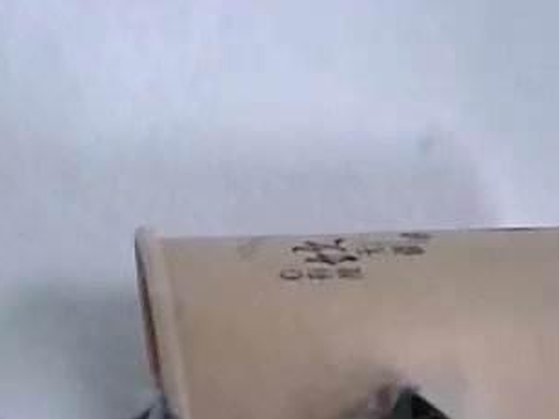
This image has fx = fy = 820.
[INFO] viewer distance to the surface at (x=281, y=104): 172 mm
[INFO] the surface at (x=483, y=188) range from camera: 177 mm
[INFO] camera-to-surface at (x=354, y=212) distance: 175 mm
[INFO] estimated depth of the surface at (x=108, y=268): 170 mm
